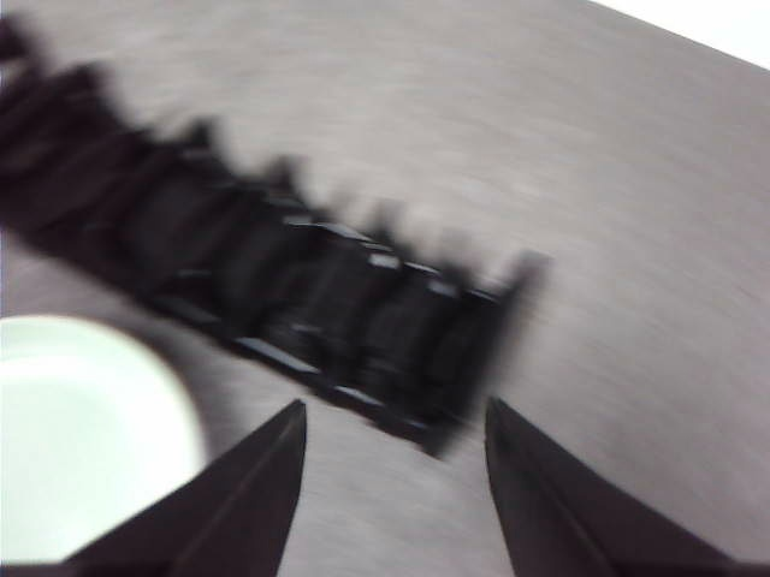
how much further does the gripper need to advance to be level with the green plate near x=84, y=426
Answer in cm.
About 16.4 cm, forward only.
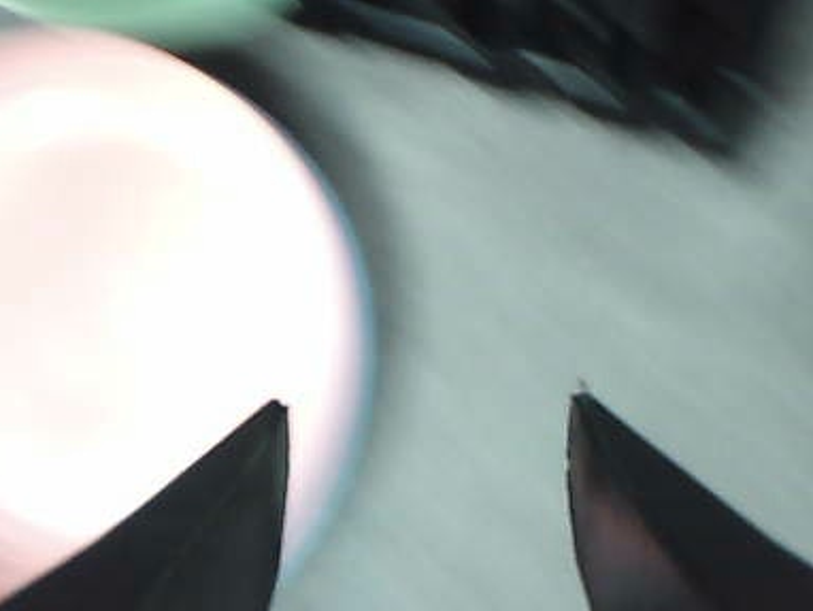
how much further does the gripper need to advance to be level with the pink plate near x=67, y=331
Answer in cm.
About 21.0 cm, forward only.
